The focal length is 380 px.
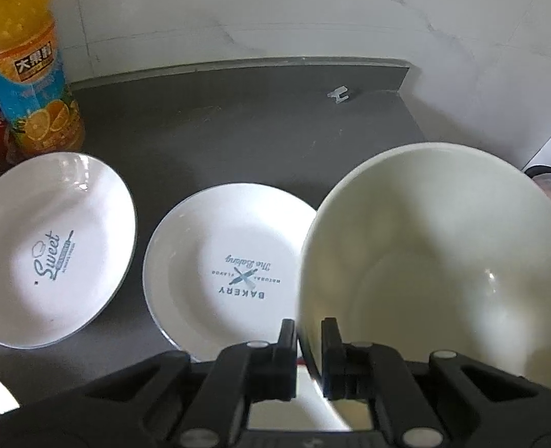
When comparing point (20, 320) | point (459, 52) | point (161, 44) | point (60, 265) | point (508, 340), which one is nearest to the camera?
point (508, 340)

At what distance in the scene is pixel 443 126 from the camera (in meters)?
0.644

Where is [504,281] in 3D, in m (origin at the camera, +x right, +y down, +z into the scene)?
(0.127, 0.032, 0.184)

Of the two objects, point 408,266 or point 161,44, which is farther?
point 161,44

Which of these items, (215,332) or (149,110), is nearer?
(215,332)

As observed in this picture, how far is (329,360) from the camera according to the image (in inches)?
4.11

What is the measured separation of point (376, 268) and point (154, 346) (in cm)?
20.9

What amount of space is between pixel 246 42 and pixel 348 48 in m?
0.135

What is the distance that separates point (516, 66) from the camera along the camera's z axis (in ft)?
1.726

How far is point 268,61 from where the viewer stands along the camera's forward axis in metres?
0.438

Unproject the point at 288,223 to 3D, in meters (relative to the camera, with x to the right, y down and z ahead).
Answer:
(0.012, -0.001, 0.357)

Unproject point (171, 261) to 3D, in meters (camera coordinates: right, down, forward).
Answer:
(-0.092, 0.032, 0.325)

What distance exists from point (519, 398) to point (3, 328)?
36.3cm

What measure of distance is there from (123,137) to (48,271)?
0.176 metres

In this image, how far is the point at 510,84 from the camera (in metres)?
0.565

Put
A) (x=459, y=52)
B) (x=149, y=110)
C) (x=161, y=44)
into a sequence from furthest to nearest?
(x=459, y=52)
(x=149, y=110)
(x=161, y=44)

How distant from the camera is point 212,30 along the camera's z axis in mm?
388

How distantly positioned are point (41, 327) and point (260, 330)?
0.655 feet

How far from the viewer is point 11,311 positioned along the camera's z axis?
0.288 meters

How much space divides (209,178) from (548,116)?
760 mm

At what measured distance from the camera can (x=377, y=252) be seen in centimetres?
19.2

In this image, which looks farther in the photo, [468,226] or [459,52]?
[459,52]

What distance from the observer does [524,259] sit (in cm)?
17.3
